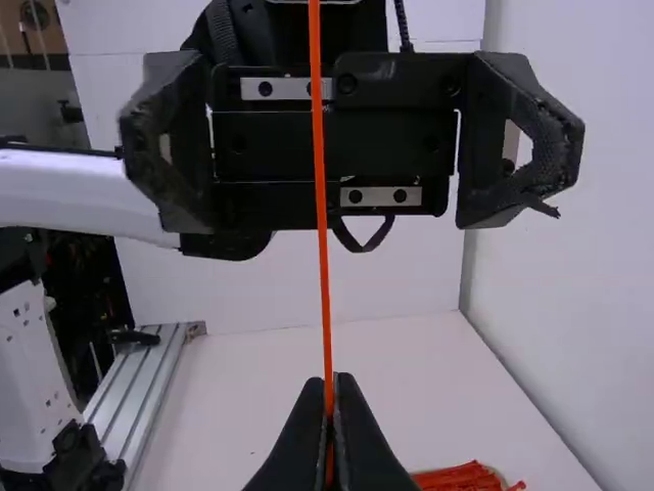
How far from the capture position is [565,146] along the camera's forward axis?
3.65 inches

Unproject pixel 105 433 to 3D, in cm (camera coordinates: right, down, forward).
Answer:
(-35.4, 29.1, 63.1)

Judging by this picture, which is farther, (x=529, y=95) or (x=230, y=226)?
(x=230, y=226)

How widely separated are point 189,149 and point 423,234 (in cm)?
82.5

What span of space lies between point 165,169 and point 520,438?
0.72 meters

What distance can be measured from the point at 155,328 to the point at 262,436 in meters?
0.39

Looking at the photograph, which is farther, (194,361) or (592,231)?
(194,361)

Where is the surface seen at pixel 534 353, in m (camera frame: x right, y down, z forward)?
(0.381, 0.190, 0.734)

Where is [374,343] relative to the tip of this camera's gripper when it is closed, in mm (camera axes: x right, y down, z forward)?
(101, 171, 794)

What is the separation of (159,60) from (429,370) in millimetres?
779

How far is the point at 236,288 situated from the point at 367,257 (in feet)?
1.00

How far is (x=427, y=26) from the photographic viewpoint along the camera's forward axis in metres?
0.76

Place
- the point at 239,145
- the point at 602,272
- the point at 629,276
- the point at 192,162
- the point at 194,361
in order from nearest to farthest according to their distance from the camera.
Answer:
the point at 192,162 → the point at 239,145 → the point at 629,276 → the point at 602,272 → the point at 194,361

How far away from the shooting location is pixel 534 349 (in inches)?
28.87

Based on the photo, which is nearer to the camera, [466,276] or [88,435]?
[88,435]

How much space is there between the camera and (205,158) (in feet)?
0.48

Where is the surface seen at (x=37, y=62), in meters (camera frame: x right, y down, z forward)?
(-1.599, -1.028, 2.180)

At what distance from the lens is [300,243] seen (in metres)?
0.88

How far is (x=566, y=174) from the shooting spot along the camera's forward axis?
94 mm

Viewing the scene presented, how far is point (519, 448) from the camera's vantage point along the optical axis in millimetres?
621

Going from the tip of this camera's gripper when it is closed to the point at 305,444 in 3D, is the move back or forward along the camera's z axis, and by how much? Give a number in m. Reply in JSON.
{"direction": "back", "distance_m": 0.032}

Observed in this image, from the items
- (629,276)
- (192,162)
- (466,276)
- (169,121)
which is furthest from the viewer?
(466,276)

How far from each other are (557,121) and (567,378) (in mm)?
689

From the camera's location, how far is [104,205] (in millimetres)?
274

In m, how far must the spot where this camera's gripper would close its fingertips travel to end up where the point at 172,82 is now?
0.09

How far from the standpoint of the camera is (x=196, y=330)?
0.93 m

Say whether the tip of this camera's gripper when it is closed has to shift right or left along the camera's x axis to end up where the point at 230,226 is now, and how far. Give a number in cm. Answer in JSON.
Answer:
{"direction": "left", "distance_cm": 4.1}
